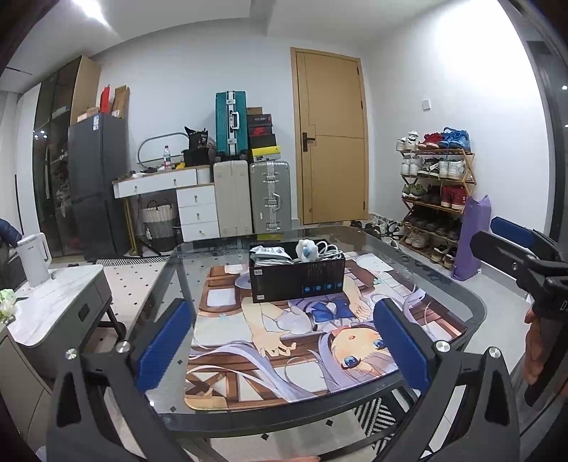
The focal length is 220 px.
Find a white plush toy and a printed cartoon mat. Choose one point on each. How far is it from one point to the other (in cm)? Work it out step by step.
White plush toy: at (305, 250), depth ≈ 37.1 cm
Printed cartoon mat: at (284, 341), depth ≈ 28.6 cm
Offset in the image plane ≈ 13.0 cm
Depth offset = 37.1 - 28.6 = 8.5 cm
Straight-line distance = √(offset in the image plane² + depth offset²) = √(13.0² + 8.5²) = 15.5 cm
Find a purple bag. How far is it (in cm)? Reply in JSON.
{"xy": [467, 236], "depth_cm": 102.5}
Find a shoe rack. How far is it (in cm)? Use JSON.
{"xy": [436, 199], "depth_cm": 132.1}
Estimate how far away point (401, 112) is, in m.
1.743
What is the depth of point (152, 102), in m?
1.704
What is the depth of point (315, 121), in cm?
216.4
